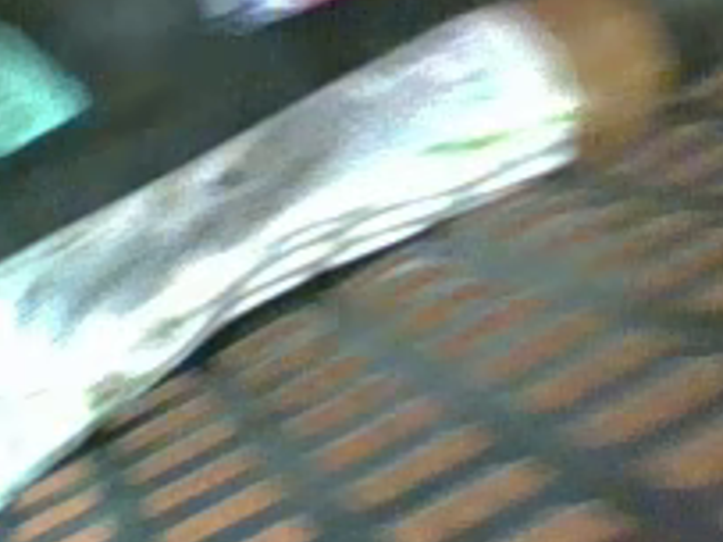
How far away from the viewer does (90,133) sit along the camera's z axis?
1.112ft

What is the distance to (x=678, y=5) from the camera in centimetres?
37.6

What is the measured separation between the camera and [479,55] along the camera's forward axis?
1.144ft

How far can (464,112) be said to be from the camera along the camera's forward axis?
344 mm

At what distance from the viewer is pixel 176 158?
0.35 m

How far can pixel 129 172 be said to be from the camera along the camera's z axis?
0.34 metres

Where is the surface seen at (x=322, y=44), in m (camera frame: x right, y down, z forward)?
(-0.013, -0.067, 0.358)

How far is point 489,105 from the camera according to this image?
1.135 ft

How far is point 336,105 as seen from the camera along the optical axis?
1.133ft

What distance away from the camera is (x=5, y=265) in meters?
0.32

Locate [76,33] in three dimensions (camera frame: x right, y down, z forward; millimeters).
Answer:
(-83, -70, 337)

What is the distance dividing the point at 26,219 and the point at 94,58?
0.167ft

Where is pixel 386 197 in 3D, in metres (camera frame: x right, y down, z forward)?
(0.005, -0.020, 0.336)
